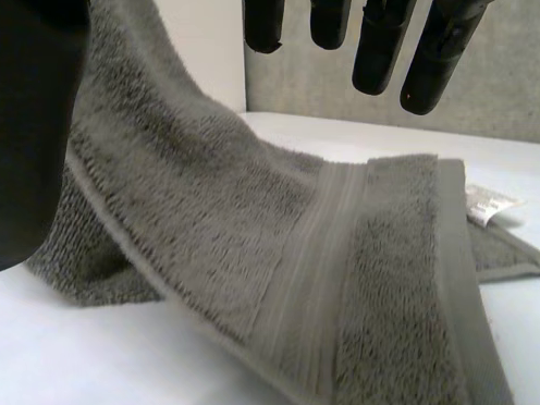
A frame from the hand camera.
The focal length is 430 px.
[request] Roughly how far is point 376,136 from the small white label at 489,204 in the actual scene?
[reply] approximately 31.5 cm
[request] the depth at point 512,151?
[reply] approximately 54.6 cm
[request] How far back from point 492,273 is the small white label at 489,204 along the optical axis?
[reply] approximately 8.4 cm
